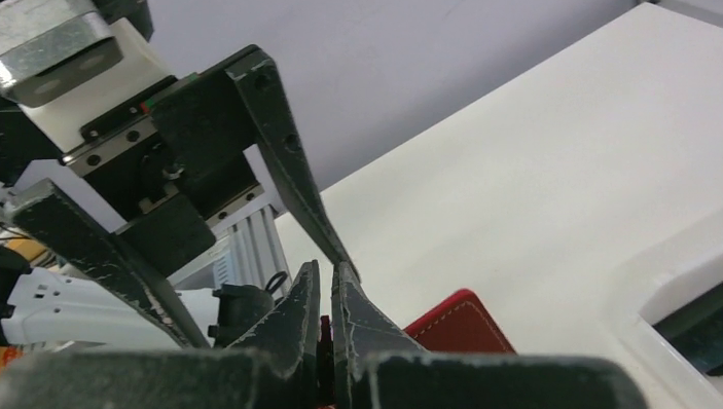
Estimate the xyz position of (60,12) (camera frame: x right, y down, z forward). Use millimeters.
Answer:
(-100, -64, 142)

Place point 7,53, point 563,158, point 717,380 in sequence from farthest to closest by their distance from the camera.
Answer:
point 563,158 → point 717,380 → point 7,53

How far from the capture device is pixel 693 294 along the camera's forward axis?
421 mm

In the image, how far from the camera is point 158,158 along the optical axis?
212mm

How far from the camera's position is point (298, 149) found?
0.22 meters

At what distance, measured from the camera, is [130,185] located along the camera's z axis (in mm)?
211

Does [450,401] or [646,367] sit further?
[646,367]

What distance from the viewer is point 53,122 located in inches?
6.99

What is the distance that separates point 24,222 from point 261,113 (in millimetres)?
108

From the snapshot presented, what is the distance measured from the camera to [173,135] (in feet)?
0.65

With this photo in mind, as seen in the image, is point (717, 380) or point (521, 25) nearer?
point (717, 380)

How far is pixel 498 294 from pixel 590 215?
5.77 inches

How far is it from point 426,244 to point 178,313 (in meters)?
0.44

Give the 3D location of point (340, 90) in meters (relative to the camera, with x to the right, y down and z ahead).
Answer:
(-0.034, -0.179, 0.707)

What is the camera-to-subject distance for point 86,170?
0.19 m

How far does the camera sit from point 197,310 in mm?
452

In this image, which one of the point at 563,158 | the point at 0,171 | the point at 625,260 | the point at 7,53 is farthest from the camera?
the point at 563,158

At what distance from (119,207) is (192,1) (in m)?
0.44

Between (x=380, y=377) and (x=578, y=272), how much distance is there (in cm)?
53.1

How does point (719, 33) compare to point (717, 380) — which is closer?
point (717, 380)

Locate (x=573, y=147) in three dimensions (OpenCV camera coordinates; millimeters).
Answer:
(282, -76, 615)

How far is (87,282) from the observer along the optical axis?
42.4 cm

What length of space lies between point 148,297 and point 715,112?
2.168ft
